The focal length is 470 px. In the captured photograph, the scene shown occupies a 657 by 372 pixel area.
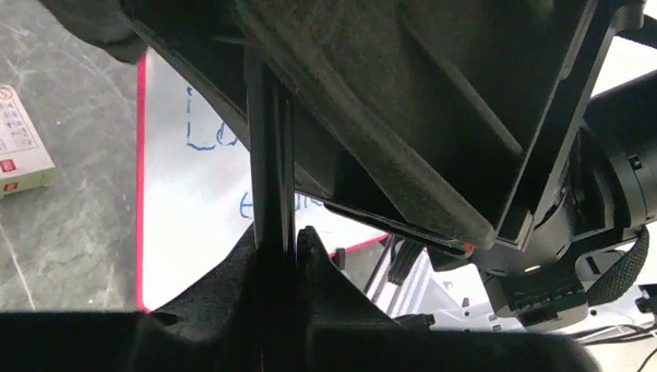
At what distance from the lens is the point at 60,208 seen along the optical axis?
48.4 centimetres

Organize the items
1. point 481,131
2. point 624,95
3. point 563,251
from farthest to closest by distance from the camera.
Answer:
point 563,251 > point 624,95 > point 481,131

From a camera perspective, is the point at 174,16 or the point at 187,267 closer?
the point at 174,16

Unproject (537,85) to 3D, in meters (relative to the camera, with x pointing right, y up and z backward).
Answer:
(0.049, 0.024, -0.113)

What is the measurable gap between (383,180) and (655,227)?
0.865ft

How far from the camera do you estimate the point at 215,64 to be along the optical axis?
0.286ft

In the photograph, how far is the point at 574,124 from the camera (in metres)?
0.125

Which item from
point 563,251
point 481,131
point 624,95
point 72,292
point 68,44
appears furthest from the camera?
point 68,44

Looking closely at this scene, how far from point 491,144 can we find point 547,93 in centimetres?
1.9

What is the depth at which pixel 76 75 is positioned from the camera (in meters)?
0.584

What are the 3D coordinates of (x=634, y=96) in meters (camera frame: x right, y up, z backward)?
(0.119, 0.035, -0.187)

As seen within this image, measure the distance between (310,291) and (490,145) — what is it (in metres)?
0.052

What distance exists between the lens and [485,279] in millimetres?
260

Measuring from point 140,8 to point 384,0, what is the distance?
0.132ft

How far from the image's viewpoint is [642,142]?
0.182 meters

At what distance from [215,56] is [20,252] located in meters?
0.455

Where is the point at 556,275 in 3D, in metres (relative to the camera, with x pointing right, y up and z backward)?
(0.109, -0.043, -0.230)

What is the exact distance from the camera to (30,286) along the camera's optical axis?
0.428 m

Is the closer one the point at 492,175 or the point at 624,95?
the point at 492,175

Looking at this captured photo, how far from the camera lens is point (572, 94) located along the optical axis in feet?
0.412

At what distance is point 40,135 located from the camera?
1.681ft

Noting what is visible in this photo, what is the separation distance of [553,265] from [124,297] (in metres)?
0.411

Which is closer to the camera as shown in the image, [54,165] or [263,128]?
[263,128]
